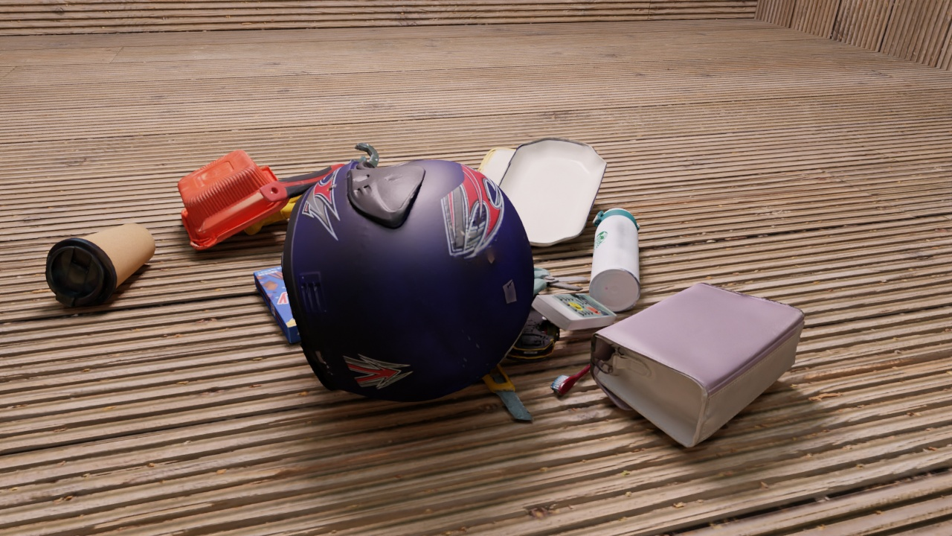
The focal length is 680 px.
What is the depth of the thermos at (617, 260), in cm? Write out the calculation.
Edges: (614, 208), (614, 311)
Real size across the line of sight ≈ 15.0 cm
Size in the image = 311 − 208 = 103 px
Distance from the camera = focal length × real size ÷ size in the image = 680 × 15.0 ÷ 103 = 99.0 cm
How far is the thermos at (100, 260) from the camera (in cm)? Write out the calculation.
Edges: (45, 279), (154, 252)
Real size across the line of sight ≈ 15.1 cm
Size in the image = √((154 − 45)² + (279 − 252)²) = 112 px
Distance from the camera = focal length × real size ÷ size in the image = 680 × 15.1 ÷ 112 = 91.7 cm
